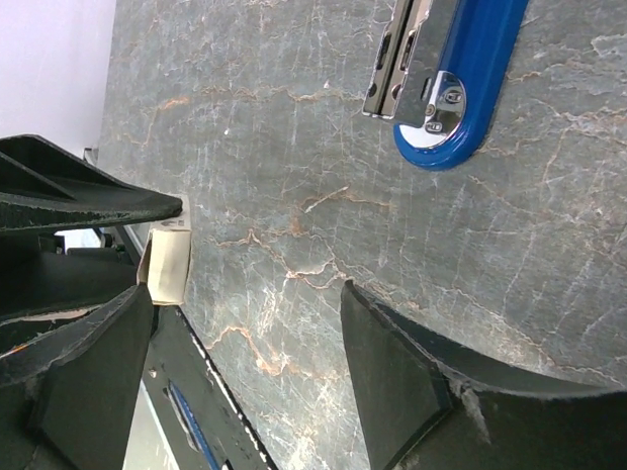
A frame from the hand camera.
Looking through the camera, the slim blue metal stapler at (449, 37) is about 144 millimetres away.
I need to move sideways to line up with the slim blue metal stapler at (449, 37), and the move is 68 millimetres right.
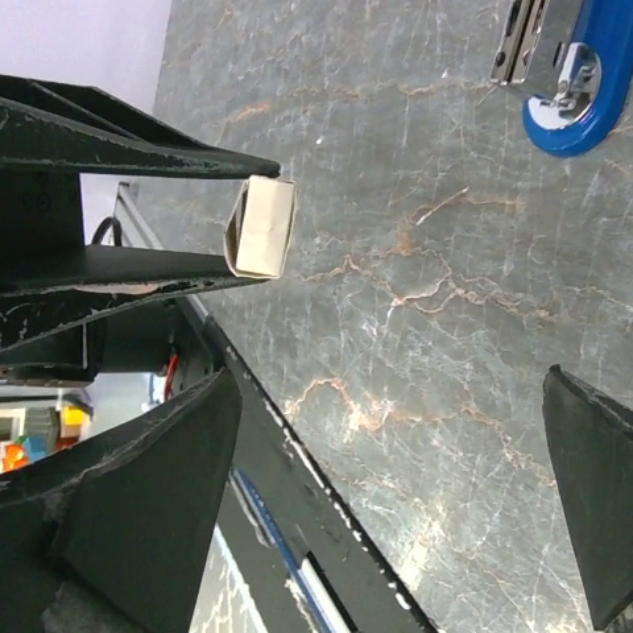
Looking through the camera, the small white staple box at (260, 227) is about 172 millimetres away.
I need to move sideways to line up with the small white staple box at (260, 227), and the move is 39 millimetres left.
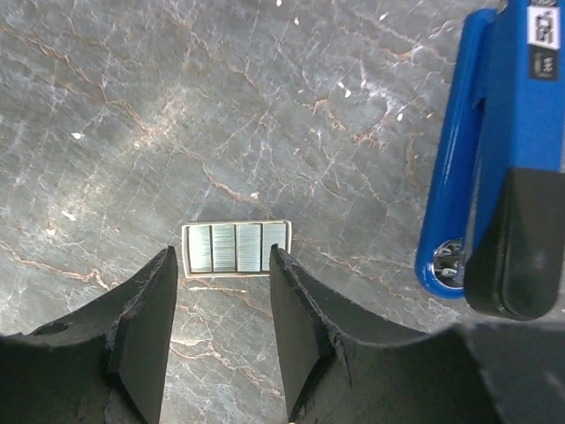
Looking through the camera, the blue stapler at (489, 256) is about 162 millimetres away.
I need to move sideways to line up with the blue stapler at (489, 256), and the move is 114 millimetres right.
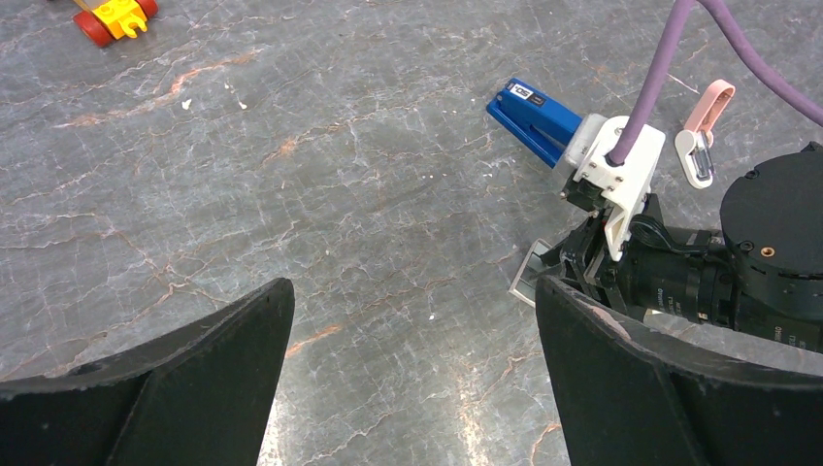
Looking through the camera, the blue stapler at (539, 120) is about 405 millimetres away.
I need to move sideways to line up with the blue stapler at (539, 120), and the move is 121 millimetres right.
